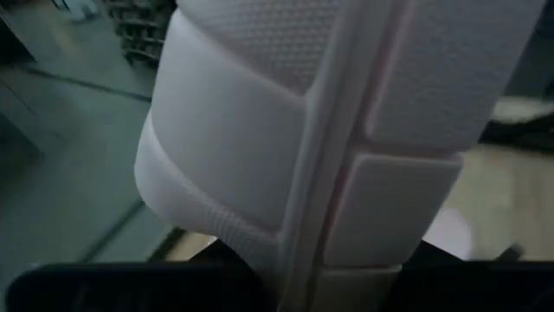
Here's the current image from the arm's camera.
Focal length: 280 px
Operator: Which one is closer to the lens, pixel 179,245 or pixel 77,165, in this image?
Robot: pixel 179,245
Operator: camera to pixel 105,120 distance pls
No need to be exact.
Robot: It's about 245 cm away.
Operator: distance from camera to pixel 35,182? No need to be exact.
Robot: Somewhere near 199 cm.
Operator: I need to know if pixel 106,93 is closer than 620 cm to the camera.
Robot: yes
